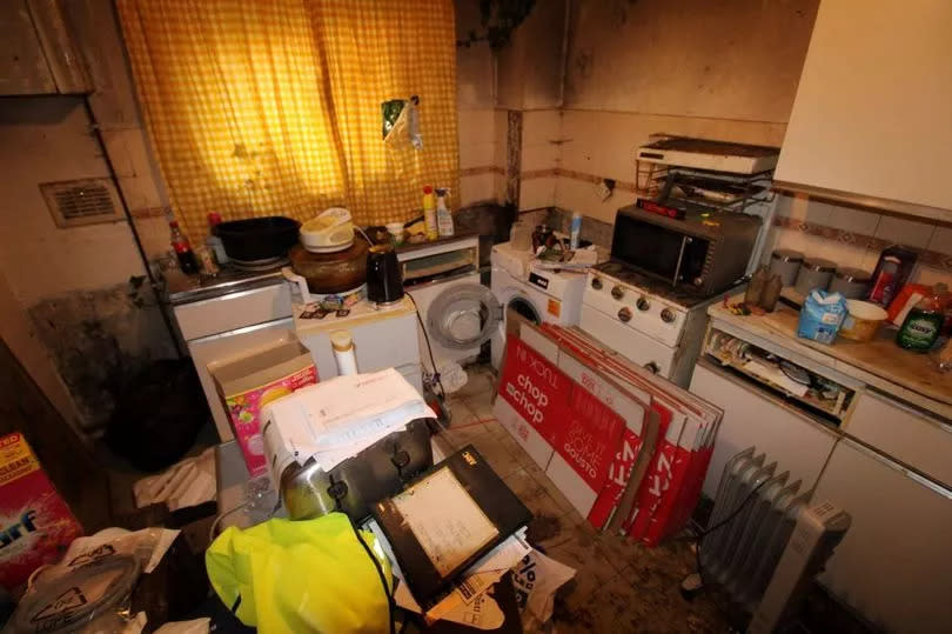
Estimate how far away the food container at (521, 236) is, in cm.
316.6
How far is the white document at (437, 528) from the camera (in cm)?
116.8
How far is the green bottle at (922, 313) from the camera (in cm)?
174.9
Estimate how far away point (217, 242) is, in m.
2.66
